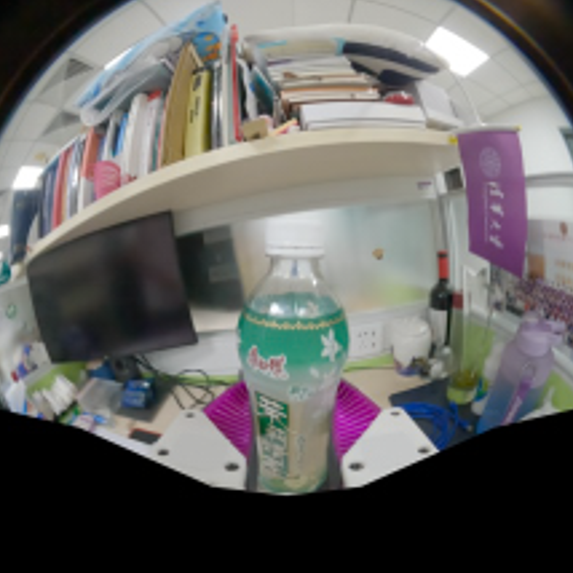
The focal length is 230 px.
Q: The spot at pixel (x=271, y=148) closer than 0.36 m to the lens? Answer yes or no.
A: yes
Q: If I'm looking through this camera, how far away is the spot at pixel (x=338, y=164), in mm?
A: roughly 359 mm
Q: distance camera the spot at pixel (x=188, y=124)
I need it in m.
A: roughly 0.306 m
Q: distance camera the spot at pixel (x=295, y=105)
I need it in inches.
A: roughly 10.9 in
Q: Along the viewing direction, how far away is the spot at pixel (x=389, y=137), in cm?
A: roughly 24.6 cm
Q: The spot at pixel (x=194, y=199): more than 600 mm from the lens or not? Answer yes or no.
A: no
